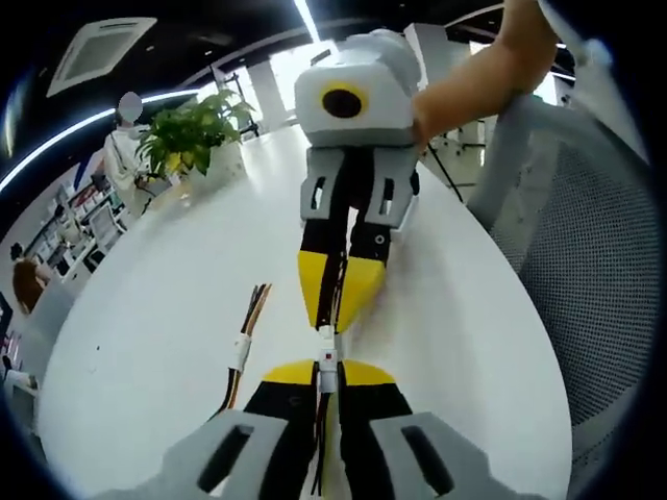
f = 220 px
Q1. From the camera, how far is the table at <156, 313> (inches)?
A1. It's 8.9 in away.

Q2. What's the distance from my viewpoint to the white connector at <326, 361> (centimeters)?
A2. It's 12.2 cm away.

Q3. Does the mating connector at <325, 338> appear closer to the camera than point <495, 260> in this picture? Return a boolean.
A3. true

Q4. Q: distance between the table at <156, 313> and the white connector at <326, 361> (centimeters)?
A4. Straight line: 26.1 cm.

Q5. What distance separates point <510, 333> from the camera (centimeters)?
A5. Approximately 11.9 cm.

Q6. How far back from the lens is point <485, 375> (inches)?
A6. About 4.2 in from the camera.

